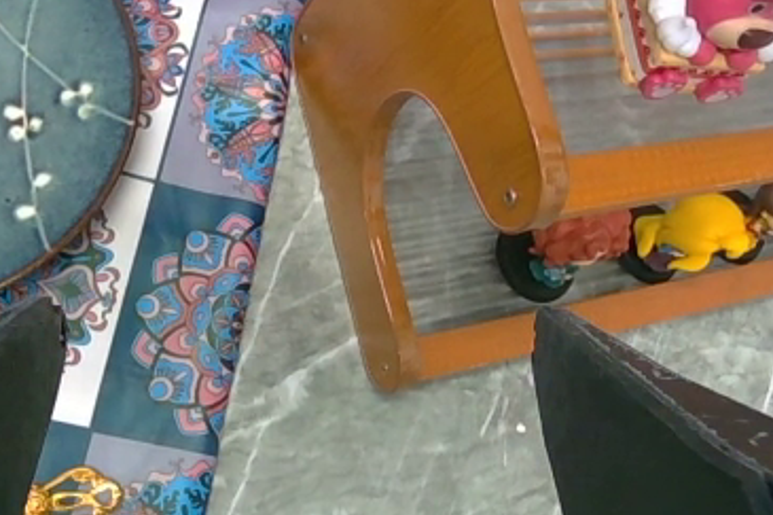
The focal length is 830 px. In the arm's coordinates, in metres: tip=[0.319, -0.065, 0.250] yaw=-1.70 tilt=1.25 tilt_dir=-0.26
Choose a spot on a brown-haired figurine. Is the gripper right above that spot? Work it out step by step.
Brown-haired figurine: at (536, 261)
Where the gripper would land: (132, 434)
Gap right in the picture ≈ 0.183 m
Gap up in the picture ≈ 0.087 m
Picture right, in the arm's axes = (cos(yaw), sin(yaw)) = (cos(-1.70), sin(-1.70)) = (-0.129, -0.992)
Picture up, in the arm's axes = (-sin(yaw), cos(yaw)) = (0.992, -0.129)
Move = gap right × picture right + gap up × picture up = 0.183 × (-0.129, -0.992) + 0.087 × (0.992, -0.129) = (0.063, -0.193) m
New position = tip + move = (0.319, -0.065) + (0.063, -0.193) = (0.382, -0.258) m
Distance to move = √(0.063² + (-0.193)²) = 0.203 m
Lined up (within 0.02 m)? 0.203 ≥ 0.02, so no
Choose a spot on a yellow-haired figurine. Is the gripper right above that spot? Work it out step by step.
Yellow-haired figurine: at (702, 227)
Where the gripper would land: (132, 434)
Gap right in the picture ≈ 0.254 m
Gap up in the picture ≈ 0.102 m
Picture right, in the arm's axes = (cos(yaw), sin(yaw)) = (cos(-1.70), sin(-1.70)) = (-0.129, -0.992)
Picture up, in the arm's axes = (-sin(yaw), cos(yaw)) = (0.992, -0.129)
Move = gap right × picture right + gap up × picture up = 0.254 × (-0.129, -0.992) + 0.102 × (0.992, -0.129) = (0.068, -0.265) m
New position = tip + move = (0.319, -0.065) + (0.068, -0.265) = (0.387, -0.330) m
Distance to move = √(0.068² + (-0.265)²) = 0.274 m
Lined up (within 0.02 m)? 0.274 ≥ 0.02, so no
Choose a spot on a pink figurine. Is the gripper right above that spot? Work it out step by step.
Pink figurine: at (706, 18)
Where the gripper would land: (132, 434)
Gap right in the picture ≈ 0.150 m
Gap up in the picture ≈ 0.122 m
Picture right, in the arm's axes = (cos(yaw), sin(yaw)) = (cos(-1.70), sin(-1.70)) = (-0.129, -0.992)
Picture up, in the arm's axes = (-sin(yaw), cos(yaw)) = (0.992, -0.129)
Move = gap right × picture right + gap up × picture up = 0.150 × (-0.129, -0.992) + 0.122 × (0.992, -0.129) = (0.102, -0.165) m
New position = tip + move = (0.319, -0.065) + (0.102, -0.165) = (0.421, -0.230) m
Distance to move = √(0.102² + (-0.165)²) = 0.194 m
Lined up (within 0.02 m)? 0.194 ≥ 0.02, so no
